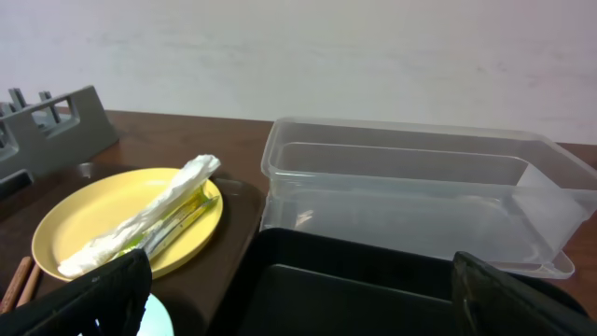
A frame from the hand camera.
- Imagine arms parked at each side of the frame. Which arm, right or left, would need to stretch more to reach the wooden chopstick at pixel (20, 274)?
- right
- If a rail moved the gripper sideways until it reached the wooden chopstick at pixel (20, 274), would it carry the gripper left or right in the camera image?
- left
